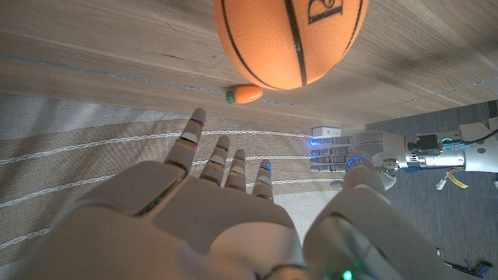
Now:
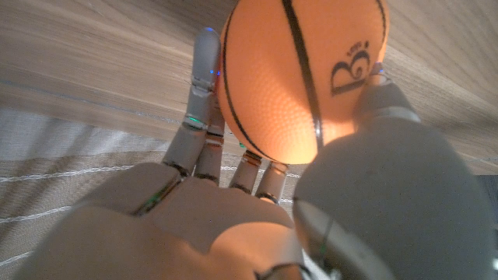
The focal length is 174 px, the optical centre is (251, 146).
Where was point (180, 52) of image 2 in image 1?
out of view
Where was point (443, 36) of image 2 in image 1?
out of view
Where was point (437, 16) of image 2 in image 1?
out of view
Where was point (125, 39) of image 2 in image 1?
out of view
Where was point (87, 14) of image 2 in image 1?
out of view
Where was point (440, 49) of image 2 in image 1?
out of view
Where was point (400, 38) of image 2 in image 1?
out of view
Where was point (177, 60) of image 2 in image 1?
out of view
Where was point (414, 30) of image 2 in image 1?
out of view
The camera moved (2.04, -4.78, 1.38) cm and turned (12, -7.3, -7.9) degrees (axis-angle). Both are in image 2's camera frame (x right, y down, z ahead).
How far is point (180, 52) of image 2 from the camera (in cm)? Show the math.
Match in image 1: out of view, so can't triangulate
Depth by eye ≈ 17.9 cm
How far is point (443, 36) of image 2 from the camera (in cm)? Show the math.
Match in image 1: out of view, so can't triangulate
Depth by eye ≈ 12.8 cm
